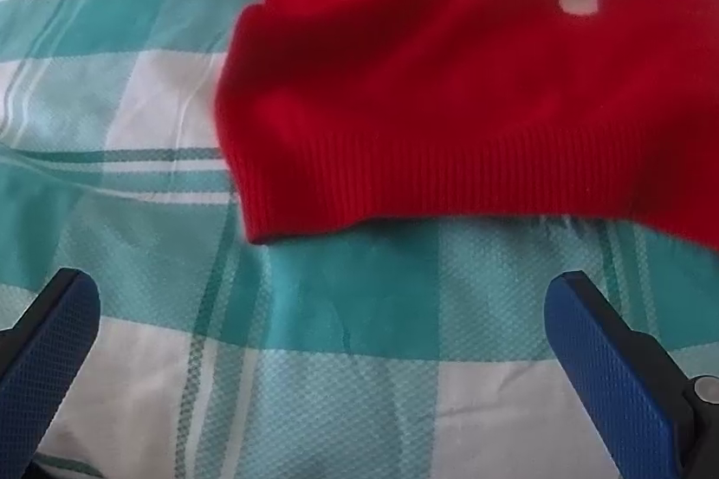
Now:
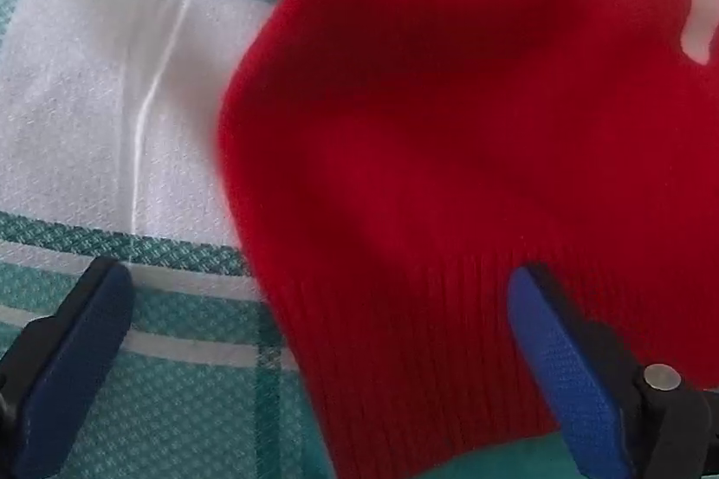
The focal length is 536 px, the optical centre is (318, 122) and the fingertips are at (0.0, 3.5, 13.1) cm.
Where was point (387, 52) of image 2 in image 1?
[296, 56]
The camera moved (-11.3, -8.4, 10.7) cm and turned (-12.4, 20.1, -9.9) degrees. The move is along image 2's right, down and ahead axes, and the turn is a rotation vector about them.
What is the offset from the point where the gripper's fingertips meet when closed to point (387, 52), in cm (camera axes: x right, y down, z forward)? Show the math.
Match in image 1: (296, 56)
Lens distortion: small
Without the rotation = (296, 56) rotated by (12.4, -20.1, 9.9) degrees = (115, -99)
Shift in x = 115 - 387 = -272 px
Pixels from centre = 115 - 318 = -203 px
Depth = (focal length * move right - pixels from centre * move ahead) / shift = (536 * (-11.3) - (-203) * 10.7) / (-272) = (-6056.8 - (-2172.1)) / (-272) = -3884.7 / (-272) = 14.3 cm
Right of the camera = (x - centre x) * depth / focal length = (387 - 318) * 14.3 / 536 = 1.8 cm
Down from the camera = (y - centre y) * depth / focal length = (52 - 122) * 14.3 / 536 = -1.9 cm
Offset = (right, down, depth) - fingertips = (1.8, -1.9, 14.3) - (0.0, 3.5, 13.1) = (1.8, -5.4, 1.2) cm
If I closed now, would that point be between the fingertips? no
